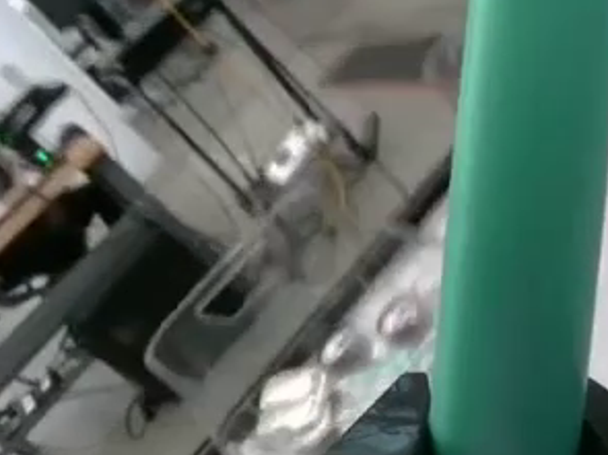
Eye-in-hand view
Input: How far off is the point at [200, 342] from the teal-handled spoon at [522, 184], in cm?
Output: Approximately 45.3cm
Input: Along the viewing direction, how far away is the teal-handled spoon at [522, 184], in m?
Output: Approximately 0.075m
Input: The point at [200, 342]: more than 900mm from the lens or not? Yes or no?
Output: No
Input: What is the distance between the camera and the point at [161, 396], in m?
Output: Approximately 2.647m
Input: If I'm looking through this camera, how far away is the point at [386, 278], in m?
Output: Approximately 0.549m
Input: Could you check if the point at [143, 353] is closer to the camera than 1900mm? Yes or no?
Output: No
